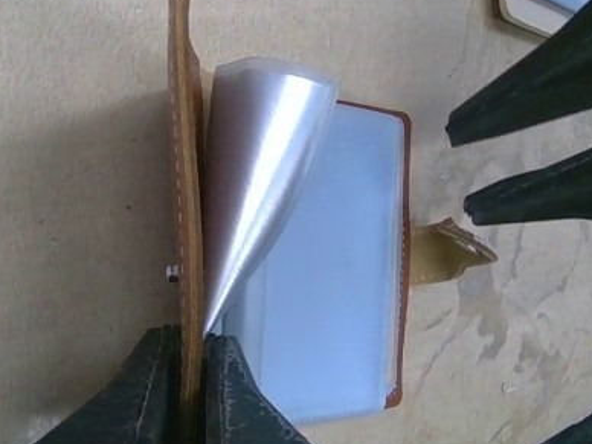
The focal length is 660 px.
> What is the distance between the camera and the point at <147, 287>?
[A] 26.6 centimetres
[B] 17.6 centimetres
[B]
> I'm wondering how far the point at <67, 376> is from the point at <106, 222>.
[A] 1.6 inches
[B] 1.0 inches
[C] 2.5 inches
[A]
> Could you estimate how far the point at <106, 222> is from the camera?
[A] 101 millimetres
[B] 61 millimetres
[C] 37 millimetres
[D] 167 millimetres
[D]
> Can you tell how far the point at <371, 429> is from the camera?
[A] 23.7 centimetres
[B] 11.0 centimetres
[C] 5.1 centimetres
[A]
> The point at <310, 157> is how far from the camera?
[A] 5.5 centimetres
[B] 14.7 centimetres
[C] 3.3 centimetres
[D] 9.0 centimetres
[B]
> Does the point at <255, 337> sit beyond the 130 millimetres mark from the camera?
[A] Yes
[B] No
[A]
